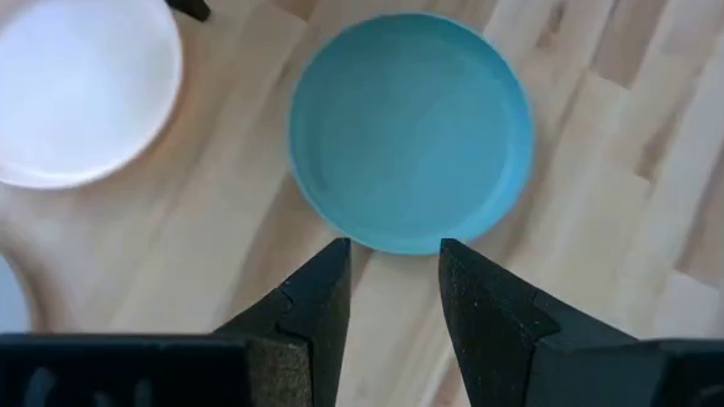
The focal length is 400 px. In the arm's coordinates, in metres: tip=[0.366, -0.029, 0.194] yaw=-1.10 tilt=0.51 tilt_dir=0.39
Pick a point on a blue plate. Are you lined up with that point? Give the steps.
Blue plate: pixel (412, 123)
Spot straight below the gripper: (366, 254)
Offset right in the picture ~ 0.038 m
Offset up in the picture ~ 0.103 m
Picture right, in the arm's axes = (cos(yaw), sin(yaw)) = (cos(-1.10), sin(-1.10)) = (0.454, -0.891)
Picture up, in the arm's axes = (-sin(yaw), cos(yaw)) = (0.891, 0.454)
Move = offset right * picture right + offset up * picture up = 0.038 * (0.454, -0.891) + 0.103 * (0.891, 0.454) = (0.109, 0.013) m
Target = tip + move = (0.366, -0.029) + (0.109, 0.013) = (0.475, -0.016) m
Length of the move = sqrt(0.109**2 + 0.013**2) = 0.110 m
Lined up (within 0.02 m)? 0.110 >= 0.02, so no
